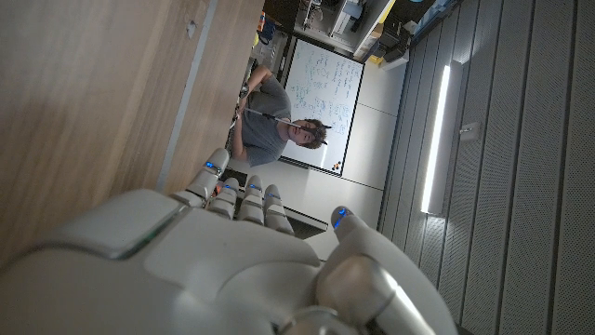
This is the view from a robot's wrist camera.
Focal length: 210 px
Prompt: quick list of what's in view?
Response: A robot hand, a person, a board with writing on it, a wood-look surface, a long lit light and grey panels.

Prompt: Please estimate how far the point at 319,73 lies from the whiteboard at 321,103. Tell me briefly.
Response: Straight-line distance, the point at 319,73 to the whiteboard at 321,103: 0.30 m.

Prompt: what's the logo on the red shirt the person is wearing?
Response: The shirt isn't red, it's grey.

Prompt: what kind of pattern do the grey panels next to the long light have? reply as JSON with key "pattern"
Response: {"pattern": "parallel lines with fine dots"}

